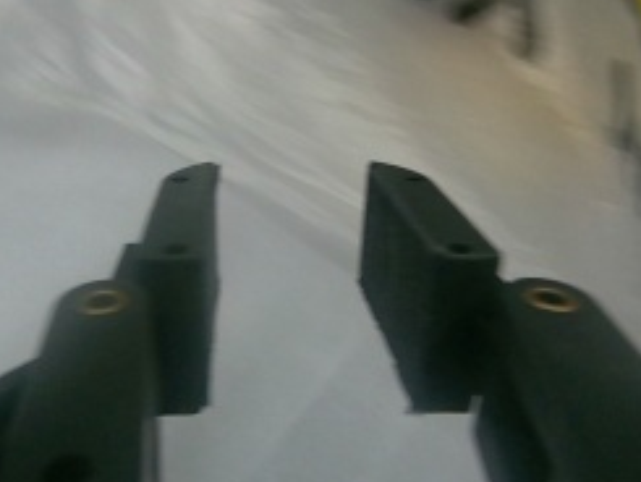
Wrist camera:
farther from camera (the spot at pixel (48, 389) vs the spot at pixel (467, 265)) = spot at pixel (467, 265)
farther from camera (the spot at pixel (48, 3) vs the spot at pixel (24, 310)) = spot at pixel (48, 3)
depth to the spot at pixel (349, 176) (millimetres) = 192
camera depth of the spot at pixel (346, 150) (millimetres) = 200
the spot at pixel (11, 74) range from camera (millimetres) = 206
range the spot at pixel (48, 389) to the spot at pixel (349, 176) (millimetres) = 144
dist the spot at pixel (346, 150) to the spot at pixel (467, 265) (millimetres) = 125
